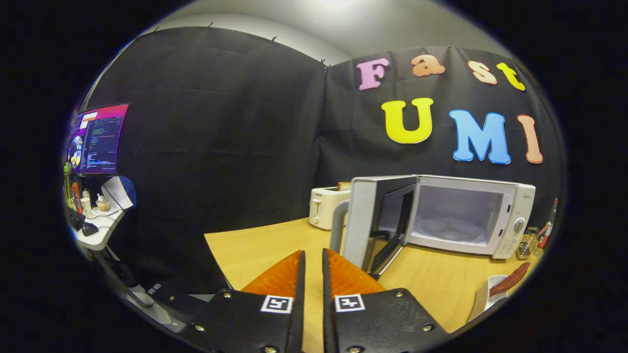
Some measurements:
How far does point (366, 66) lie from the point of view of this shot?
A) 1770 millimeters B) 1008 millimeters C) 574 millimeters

B) 1008 millimeters

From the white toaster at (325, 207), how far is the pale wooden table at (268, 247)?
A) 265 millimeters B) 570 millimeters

A) 265 millimeters

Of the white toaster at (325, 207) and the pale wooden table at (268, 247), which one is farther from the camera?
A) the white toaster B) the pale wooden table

A) the white toaster

